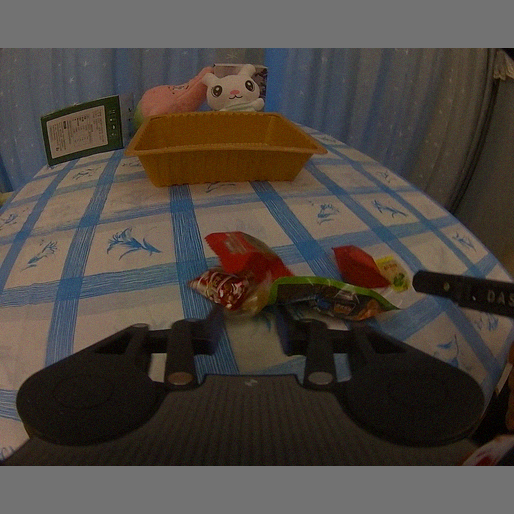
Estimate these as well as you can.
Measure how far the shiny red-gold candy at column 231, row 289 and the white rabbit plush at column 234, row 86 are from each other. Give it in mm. Looks like 477mm.
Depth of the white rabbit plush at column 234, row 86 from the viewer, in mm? It's 438mm away.
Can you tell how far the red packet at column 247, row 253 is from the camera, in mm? Estimated at 162mm.
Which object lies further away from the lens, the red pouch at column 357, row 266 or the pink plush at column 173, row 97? The more distant is the pink plush.
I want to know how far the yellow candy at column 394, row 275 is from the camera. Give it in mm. I'd estimate 200mm.
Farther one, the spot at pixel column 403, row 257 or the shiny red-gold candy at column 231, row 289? That would be the spot at pixel column 403, row 257.
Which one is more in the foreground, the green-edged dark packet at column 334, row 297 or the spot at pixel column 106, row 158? The green-edged dark packet at column 334, row 297 is closer to the camera.
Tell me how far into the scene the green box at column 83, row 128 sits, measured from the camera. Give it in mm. About 379mm.
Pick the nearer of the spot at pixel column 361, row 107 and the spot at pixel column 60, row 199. The spot at pixel column 60, row 199 is closest.
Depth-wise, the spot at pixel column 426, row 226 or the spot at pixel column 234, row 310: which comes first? The spot at pixel column 234, row 310, it seems.
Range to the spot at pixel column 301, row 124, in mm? Estimated at 787mm.
